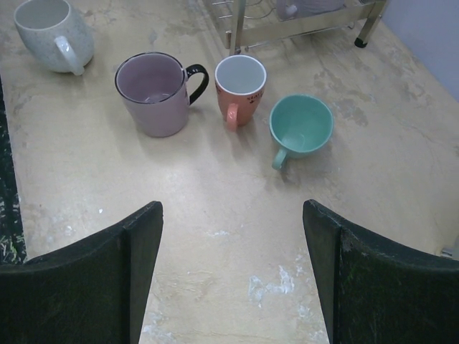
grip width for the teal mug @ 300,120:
82 mm
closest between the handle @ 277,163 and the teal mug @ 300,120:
The handle
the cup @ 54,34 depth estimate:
394 mm
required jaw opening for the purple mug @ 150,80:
101 mm
